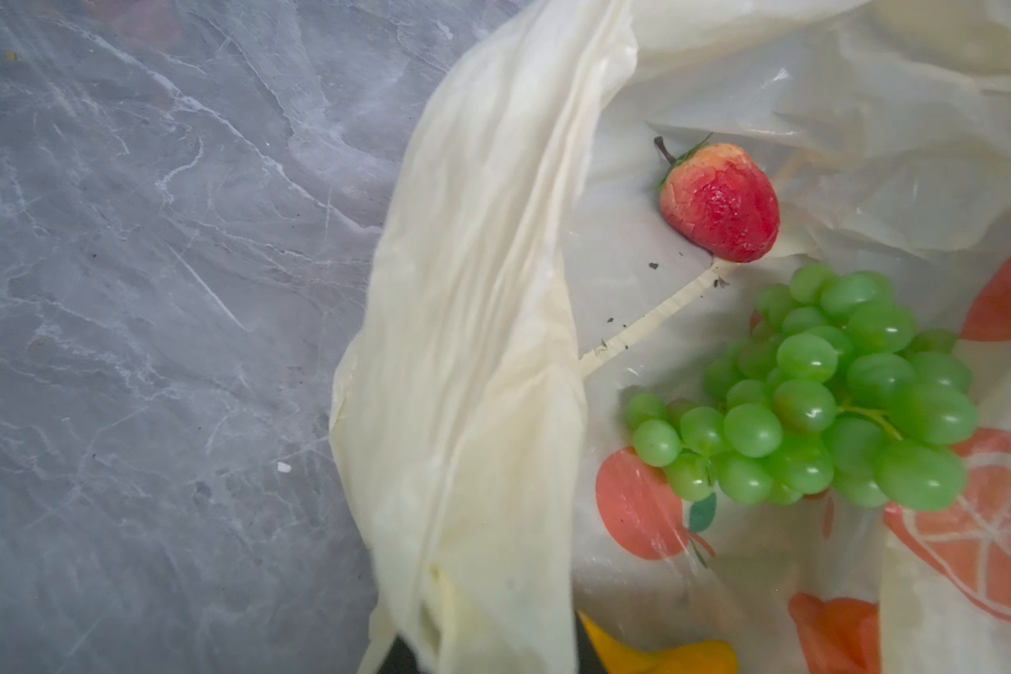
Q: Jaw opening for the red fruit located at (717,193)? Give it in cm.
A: approximately 6.8 cm
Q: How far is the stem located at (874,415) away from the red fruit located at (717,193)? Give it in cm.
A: approximately 12.9 cm
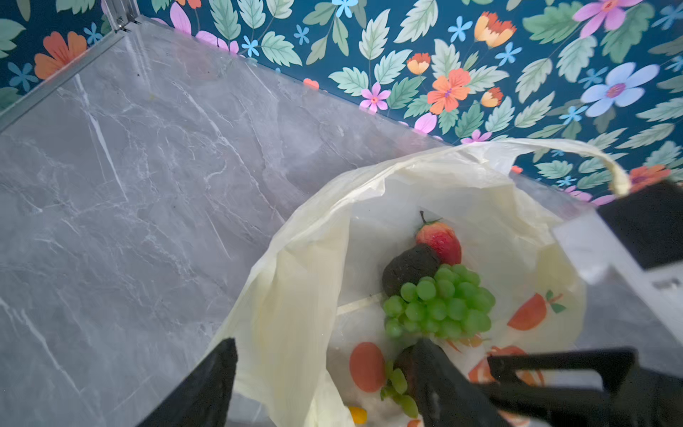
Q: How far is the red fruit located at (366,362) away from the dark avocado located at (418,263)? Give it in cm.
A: approximately 11.7 cm
